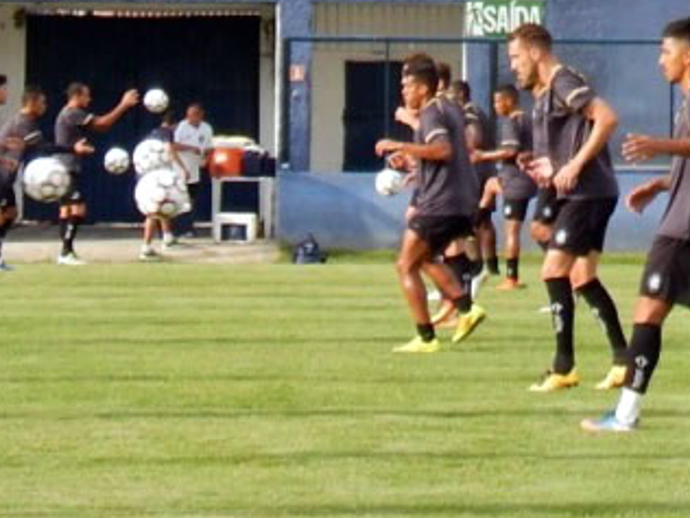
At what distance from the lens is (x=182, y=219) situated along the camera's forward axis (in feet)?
133

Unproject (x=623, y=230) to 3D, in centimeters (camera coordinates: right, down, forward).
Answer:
(364, -37, 3709)

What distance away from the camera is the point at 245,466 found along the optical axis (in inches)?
510

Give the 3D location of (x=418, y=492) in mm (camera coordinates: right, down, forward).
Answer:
(309, 986, 11998)

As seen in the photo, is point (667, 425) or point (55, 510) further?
point (667, 425)

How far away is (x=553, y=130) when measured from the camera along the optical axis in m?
17.3

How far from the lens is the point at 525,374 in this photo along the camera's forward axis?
17908 mm

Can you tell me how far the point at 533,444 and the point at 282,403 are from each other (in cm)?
252

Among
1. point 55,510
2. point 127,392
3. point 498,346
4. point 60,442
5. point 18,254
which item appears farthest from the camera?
point 18,254

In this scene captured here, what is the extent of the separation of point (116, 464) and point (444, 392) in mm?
4033

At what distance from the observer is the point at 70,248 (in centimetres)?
3444

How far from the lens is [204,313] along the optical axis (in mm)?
24404

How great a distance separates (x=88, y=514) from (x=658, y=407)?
17.3 ft

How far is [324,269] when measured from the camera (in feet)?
109

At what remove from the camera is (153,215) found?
34230 mm

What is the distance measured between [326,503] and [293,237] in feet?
84.1

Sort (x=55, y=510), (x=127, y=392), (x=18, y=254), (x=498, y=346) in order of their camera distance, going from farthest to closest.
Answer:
(x=18, y=254) > (x=498, y=346) > (x=127, y=392) > (x=55, y=510)

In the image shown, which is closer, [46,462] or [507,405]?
[46,462]

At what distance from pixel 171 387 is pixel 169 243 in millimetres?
19951

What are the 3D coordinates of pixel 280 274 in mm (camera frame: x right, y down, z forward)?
(-730, 173, 32186)

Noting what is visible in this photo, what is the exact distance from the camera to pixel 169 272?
32.6 m

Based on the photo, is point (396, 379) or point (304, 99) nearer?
point (396, 379)

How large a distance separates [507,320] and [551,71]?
22.7ft
